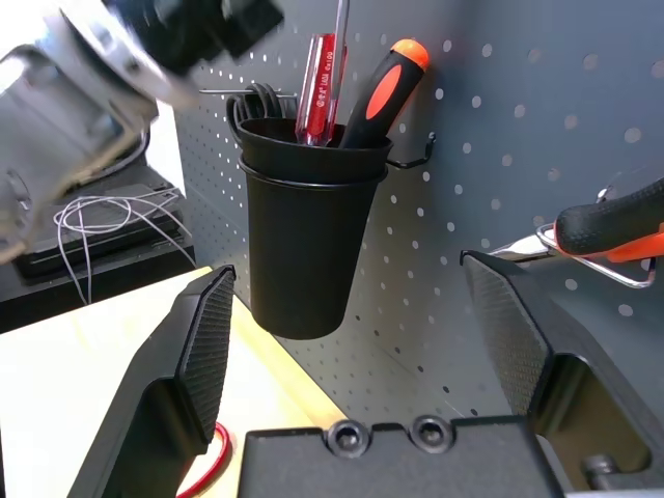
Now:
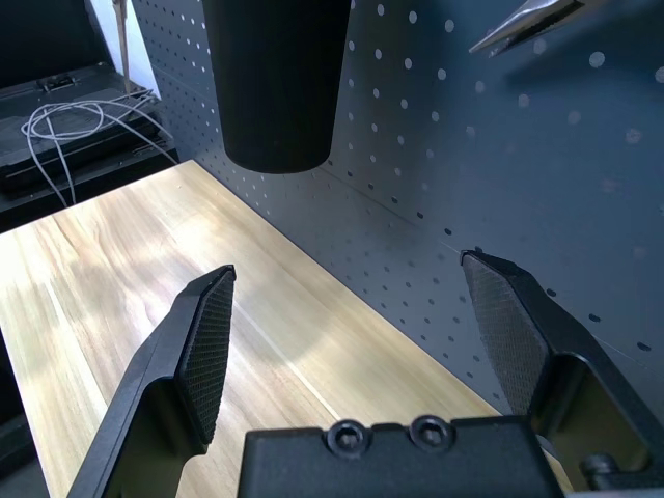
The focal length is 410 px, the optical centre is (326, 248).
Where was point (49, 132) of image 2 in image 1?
[78, 223]
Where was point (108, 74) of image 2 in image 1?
[139, 167]
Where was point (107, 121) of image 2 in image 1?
[133, 217]
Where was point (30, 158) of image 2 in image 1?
[57, 247]
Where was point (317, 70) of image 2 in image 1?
[338, 261]
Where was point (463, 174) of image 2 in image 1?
[461, 343]
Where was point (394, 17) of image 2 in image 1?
[405, 206]
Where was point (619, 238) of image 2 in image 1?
hidden
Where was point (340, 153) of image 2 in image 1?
[350, 297]
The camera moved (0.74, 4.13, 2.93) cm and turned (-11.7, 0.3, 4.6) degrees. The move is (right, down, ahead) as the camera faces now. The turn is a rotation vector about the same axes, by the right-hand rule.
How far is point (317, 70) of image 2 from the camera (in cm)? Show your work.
Same point in image 1: (338, 261)
Lens distortion: small
Without the rotation = (338, 261) rotated by (11.7, -0.3, -4.6) degrees = (334, 176)
Shift in y = 176 - 70 = 106 px
Pixels from centre = 176 - 248 = -72 px
Depth = (focal length · move down - pixels from centre · move ahead) / shift = (410 · 4.13 - (-72) · 2.93) / 106 = (1693.3 - (-210.96)) / 106 = 1904.26 / 106 = 18.0 cm
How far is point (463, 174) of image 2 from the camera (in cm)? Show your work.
Same point in image 1: (461, 343)
Lens distortion: small
Without the rotation = (461, 343) rotated by (11.7, -0.3, -4.6) degrees = (459, 247)
Shift in y = 247 - 174 = 73 px
Pixels from centre = 247 - 248 = -1 px
Depth = (focal length · move down - pixels from centre · move ahead) / shift = (410 · 4.13 - (-1) · 2.93) / 73 = (1693.3 - (-2.93)) / 73 = 1696.23 / 73 = 23.2 cm
